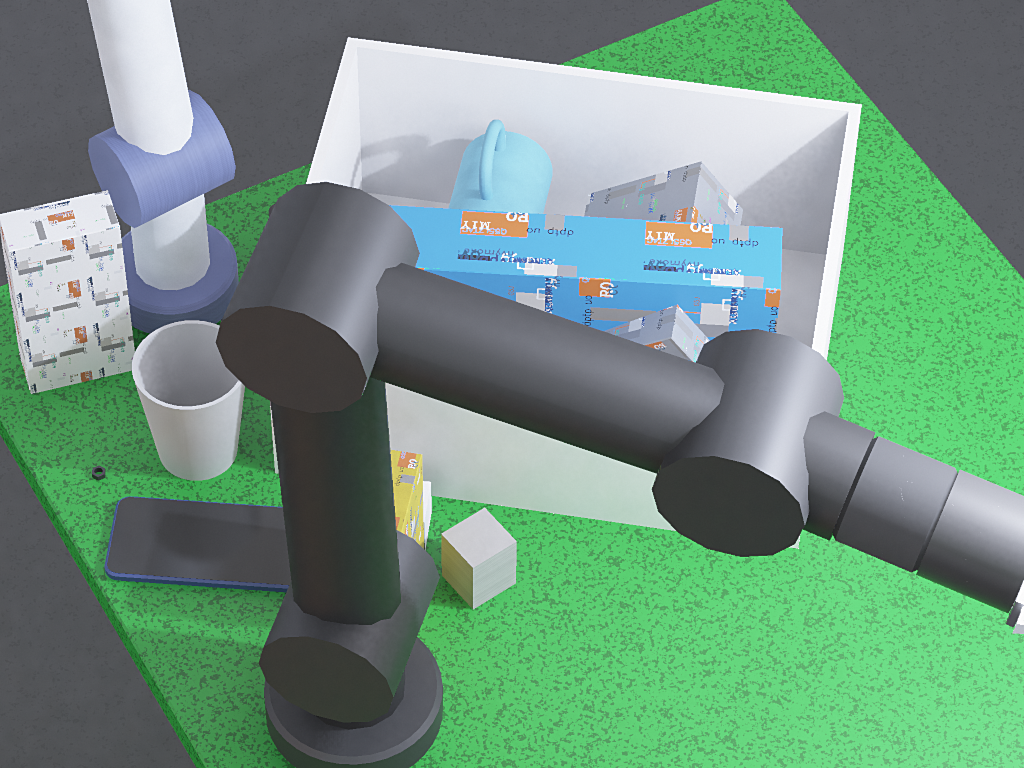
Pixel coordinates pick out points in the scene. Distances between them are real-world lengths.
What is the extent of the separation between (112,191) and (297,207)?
523mm

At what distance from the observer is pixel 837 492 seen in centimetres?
212.6

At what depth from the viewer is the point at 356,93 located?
2712 mm

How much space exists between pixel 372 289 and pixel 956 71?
1864 millimetres

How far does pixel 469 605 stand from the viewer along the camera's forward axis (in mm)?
2558

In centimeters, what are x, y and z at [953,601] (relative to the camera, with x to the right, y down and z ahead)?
(32.7, 16.1, 256.4)

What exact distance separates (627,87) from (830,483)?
2.035 ft

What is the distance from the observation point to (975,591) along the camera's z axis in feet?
6.993

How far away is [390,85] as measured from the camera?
2.709 meters

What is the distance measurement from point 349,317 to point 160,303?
0.630 meters

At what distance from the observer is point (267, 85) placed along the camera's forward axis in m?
3.835

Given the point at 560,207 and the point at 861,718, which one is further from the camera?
the point at 560,207

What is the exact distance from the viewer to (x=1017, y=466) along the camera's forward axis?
2.644m

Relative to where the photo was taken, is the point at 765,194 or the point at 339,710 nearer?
the point at 339,710

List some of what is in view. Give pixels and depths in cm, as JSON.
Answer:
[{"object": "block", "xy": [478, 558], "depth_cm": 252.1}, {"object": "box", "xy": [68, 291], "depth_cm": 260.3}]

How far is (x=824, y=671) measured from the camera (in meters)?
2.524

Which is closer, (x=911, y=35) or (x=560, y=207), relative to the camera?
(x=560, y=207)

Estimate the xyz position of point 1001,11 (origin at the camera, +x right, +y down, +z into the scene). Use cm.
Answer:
(55.3, -42.1, 391.7)
